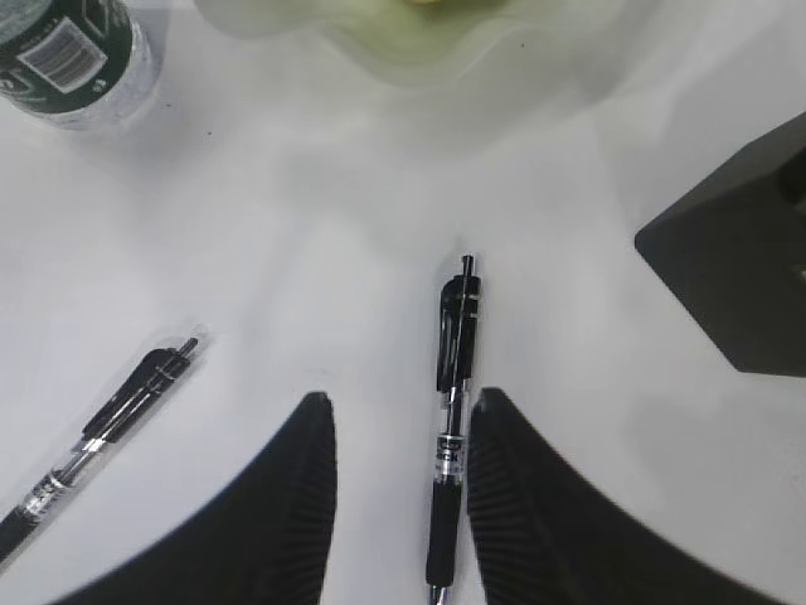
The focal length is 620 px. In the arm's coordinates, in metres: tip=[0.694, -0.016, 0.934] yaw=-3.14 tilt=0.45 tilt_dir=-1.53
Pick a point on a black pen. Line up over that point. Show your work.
Black pen: pixel (460, 293)
Spot straight below the gripper: (399, 346)
Gap right in the picture ≈ 0.026 m
Gap up in the picture ≈ 0.023 m
Picture right, in the arm's axes = (cos(yaw), sin(yaw)) = (cos(-3.14), sin(-3.14)) = (-1.000, -0.002)
Picture up, in the arm's axes = (-sin(yaw), cos(yaw)) = (0.002, -1.000)
Move = gap right · picture right + gap up · picture up = 0.026 · (-1.000, -0.002) + 0.023 · (0.002, -1.000) = (-0.026, -0.023) m
Target = tip + move = (0.694, -0.016) + (-0.026, -0.023) = (0.668, -0.039) m
Length of the move = √((-0.026)² + (-0.023)²) = 0.035 m
Lined up already (within 0.02 m)? 0.035 ≥ 0.02, so no
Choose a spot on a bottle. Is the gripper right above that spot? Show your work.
Bottle: pixel (77, 62)
Spot straight below the gripper: (399, 346)
Gap right in the picture ≈ -0.115 m
Gap up in the picture ≈ 0.106 m
Picture right, in the arm's axes = (cos(yaw), sin(yaw)) = (cos(-3.14), sin(-3.14)) = (-1.000, -0.002)
Picture up, in the arm's axes = (-sin(yaw), cos(yaw)) = (0.002, -1.000)
Move = gap right · picture right + gap up · picture up = -0.115 · (-1.000, -0.002) + 0.106 · (0.002, -1.000) = (0.115, -0.106) m
Target = tip + move = (0.694, -0.016) + (0.115, -0.106) = (0.809, -0.122) m
Length of the move = √(0.115² + (-0.106)²) = 0.156 m
Lined up (within 0.02 m)? 0.156 ≥ 0.02, so no
